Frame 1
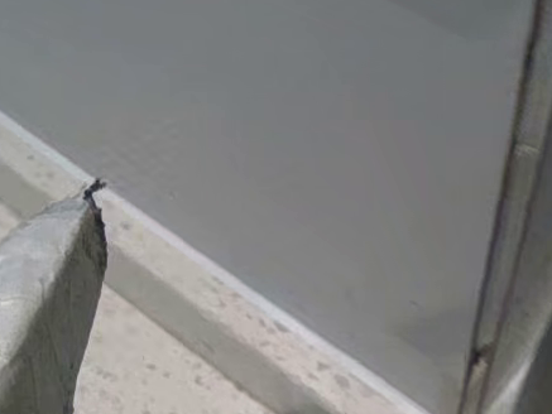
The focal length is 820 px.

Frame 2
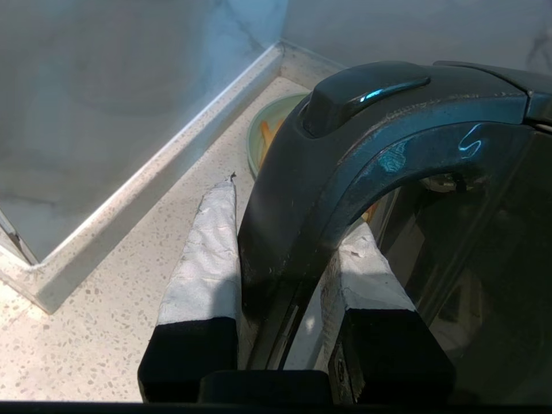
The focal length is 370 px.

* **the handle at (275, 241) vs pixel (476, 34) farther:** Pixel (476, 34)
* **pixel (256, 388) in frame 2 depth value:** 0.062 m
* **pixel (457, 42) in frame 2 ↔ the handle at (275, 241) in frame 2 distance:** 0.399 m
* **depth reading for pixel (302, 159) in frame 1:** 0.183 m
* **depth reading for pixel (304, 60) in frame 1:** 0.158 m
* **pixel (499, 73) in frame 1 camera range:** 0.121 m
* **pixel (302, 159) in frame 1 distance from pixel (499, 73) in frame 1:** 0.068 m
